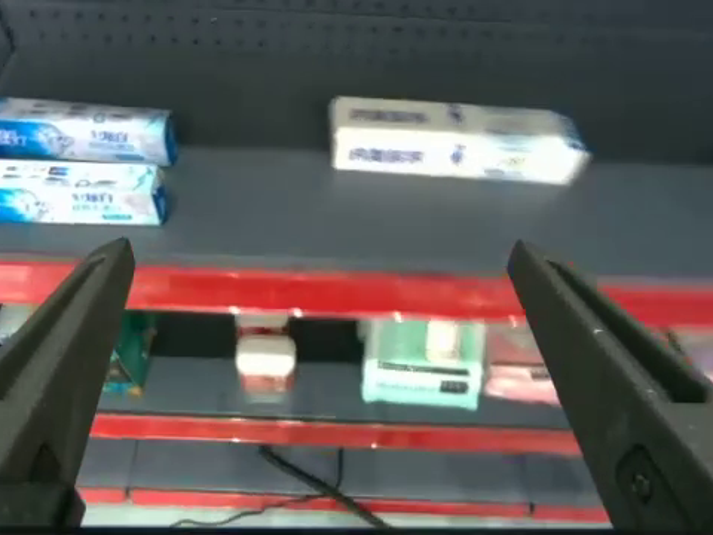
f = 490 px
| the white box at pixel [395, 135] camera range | 42 cm |
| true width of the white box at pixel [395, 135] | 6 cm |
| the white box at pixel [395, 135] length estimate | 22 cm |
